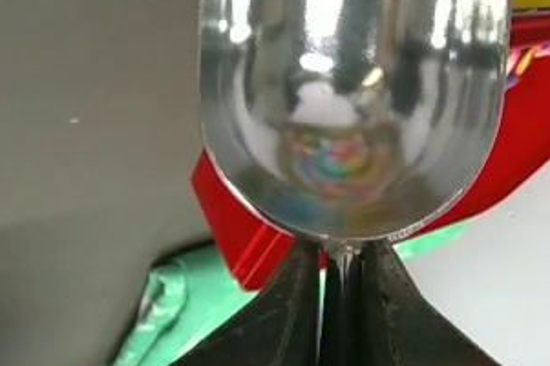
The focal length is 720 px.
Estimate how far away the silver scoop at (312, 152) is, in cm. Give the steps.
Real size ≈ 4.7 cm
Edge pixels: (207, 146), (482, 162)
Apparent size = √((482 − 207)² + (162 − 146)²) = 275 px
Distance from the camera = focal length × real size ÷ apparent size = 720 × 4.7 ÷ 275 = 12.3 cm
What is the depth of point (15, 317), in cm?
39.7
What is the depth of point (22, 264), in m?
0.347
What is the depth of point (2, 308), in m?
0.380
